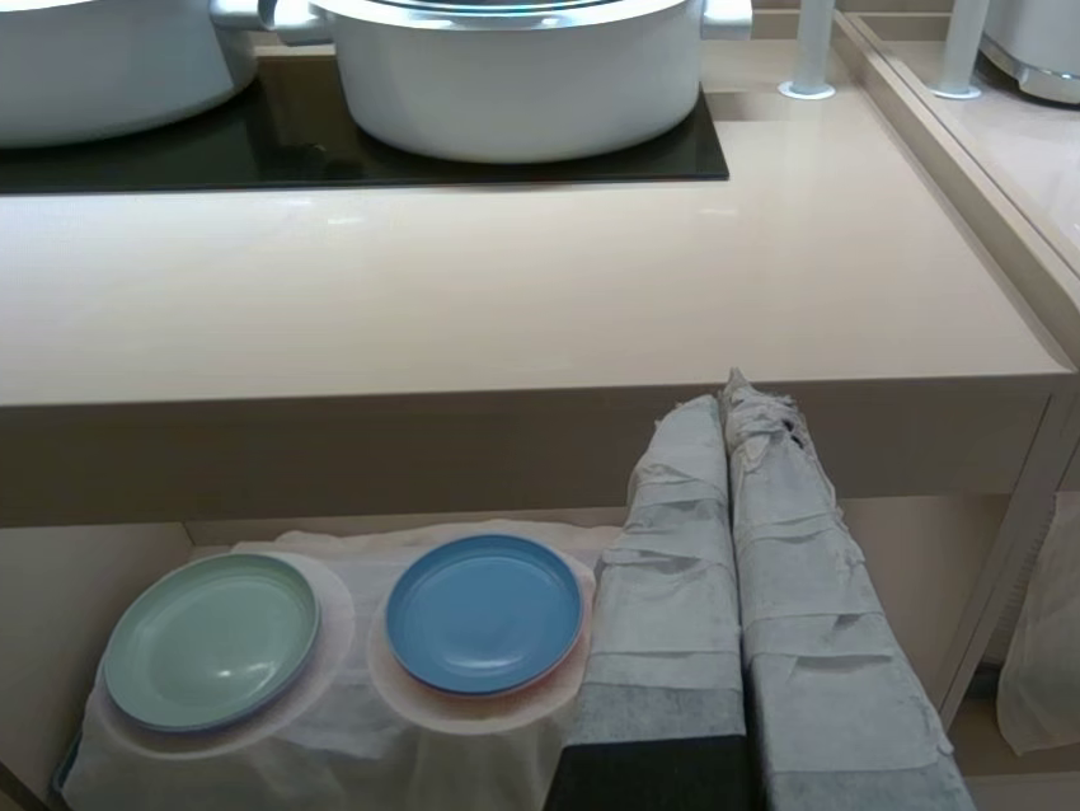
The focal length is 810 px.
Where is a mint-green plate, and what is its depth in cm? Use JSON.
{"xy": [215, 633], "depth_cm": 81.2}
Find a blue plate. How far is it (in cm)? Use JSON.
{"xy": [486, 612], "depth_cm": 83.4}
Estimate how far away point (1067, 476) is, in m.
0.516
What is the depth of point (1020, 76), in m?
0.792
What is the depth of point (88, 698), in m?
0.770
